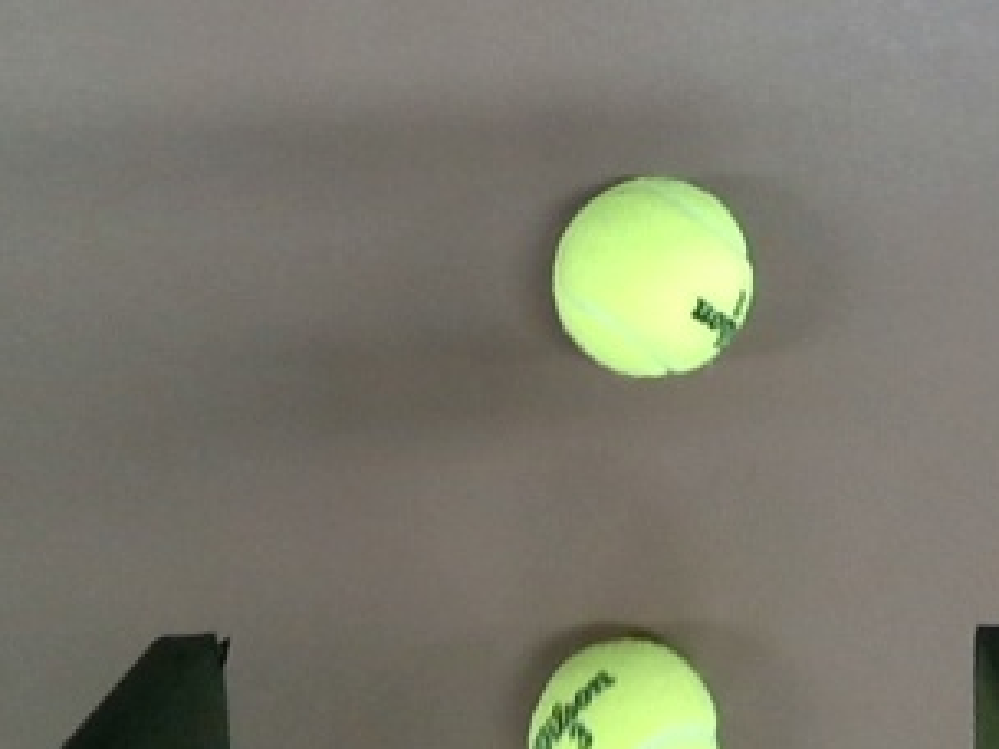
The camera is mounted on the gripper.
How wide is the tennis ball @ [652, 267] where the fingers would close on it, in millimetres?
66 mm
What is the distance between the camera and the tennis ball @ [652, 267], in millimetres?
415 mm
